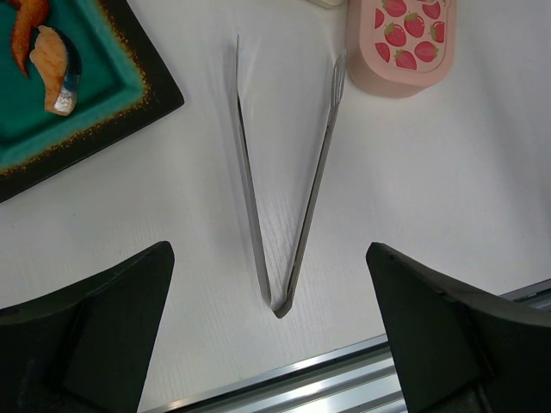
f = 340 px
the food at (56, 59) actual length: 7.5 cm.
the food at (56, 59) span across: 3.5 cm.
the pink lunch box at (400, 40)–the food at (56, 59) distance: 31.8 cm.
